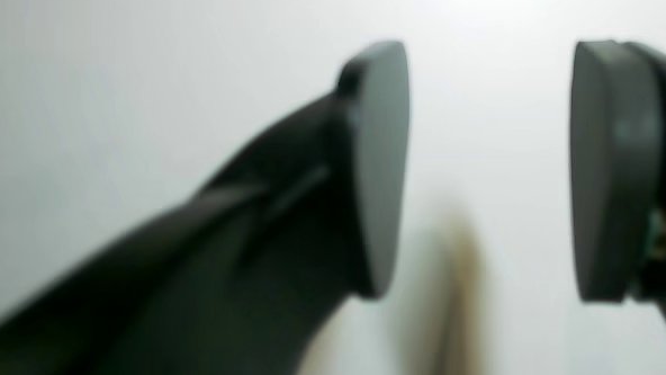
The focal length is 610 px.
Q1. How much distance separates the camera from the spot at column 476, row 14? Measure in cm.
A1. The distance from the camera to the spot at column 476, row 14 is 18.1 cm.

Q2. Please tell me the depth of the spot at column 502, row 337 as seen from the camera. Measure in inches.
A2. The range from the camera to the spot at column 502, row 337 is 7.1 in.

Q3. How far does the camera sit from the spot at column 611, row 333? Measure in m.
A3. From the lens, the spot at column 611, row 333 is about 0.175 m away.

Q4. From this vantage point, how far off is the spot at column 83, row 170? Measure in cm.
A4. The spot at column 83, row 170 lies at roughly 19.6 cm from the camera.

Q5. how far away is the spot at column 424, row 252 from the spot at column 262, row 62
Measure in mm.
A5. Taking depth into account, the spot at column 262, row 62 and the spot at column 424, row 252 are 74 mm apart.

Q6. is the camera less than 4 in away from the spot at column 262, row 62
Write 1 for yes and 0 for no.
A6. 0

